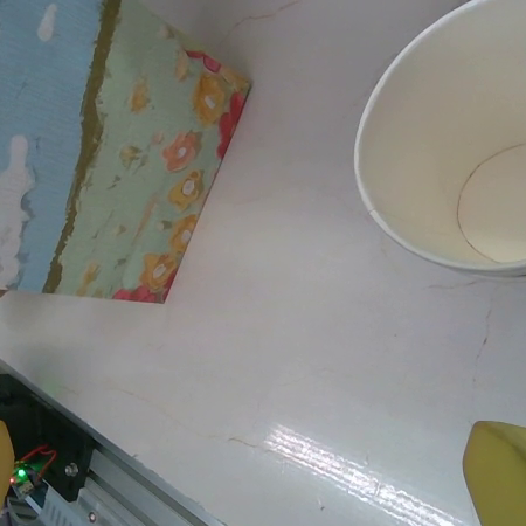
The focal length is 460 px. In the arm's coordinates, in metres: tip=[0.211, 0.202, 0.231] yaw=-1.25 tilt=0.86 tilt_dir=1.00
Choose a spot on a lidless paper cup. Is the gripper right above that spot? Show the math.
Lidless paper cup: at (491, 164)
Where the gripper would land: (458, 388)
Error right in the image ≈ 0.032 m
Error up in the image ≈ 0.114 m
Image right, in the arm's axes = (cos(yaw), sin(yaw)) = (cos(-1.25), sin(-1.25)) = (0.315, -0.949)
Image up, in the arm's axes = (-sin(yaw), cos(yaw)) = (0.949, 0.315)
Move = error right × image right + error up × image up = 0.032 × (0.315, -0.949) + 0.114 × (0.949, 0.315) = (0.118, 0.006) m
Target = tip + move = (0.211, 0.202) + (0.118, 0.006) = (0.329, 0.208) m
Distance to move = √(0.118² + 0.006²) = 0.118 m
Lined up (within 0.02 m)? 0.118 ≥ 0.02, so no
